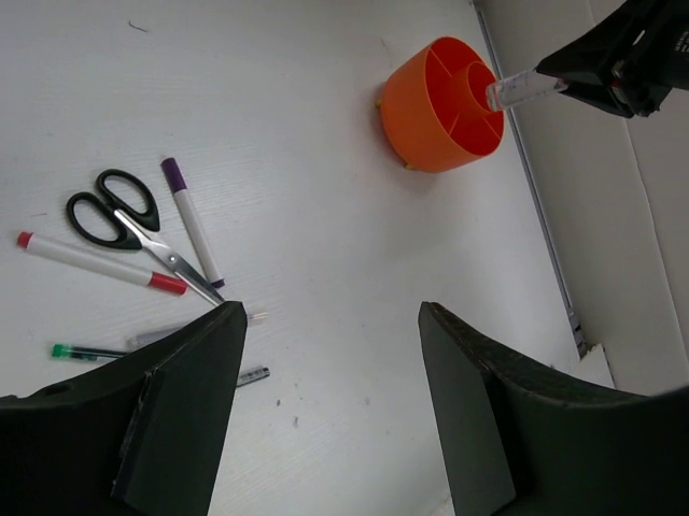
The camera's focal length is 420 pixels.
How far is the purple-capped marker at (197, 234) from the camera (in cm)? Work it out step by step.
Real size ≈ 12.1 cm
Endpoints: (166, 160), (219, 287)
Apparent size = sqrt((219 - 166)^2 + (287 - 160)^2) = 138 px
Depth = focal length * real size / apparent size = 420 * 12.1 / 138 = 36.8 cm
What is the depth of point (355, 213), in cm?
49.4
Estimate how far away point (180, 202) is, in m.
0.37
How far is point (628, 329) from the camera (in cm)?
74.9
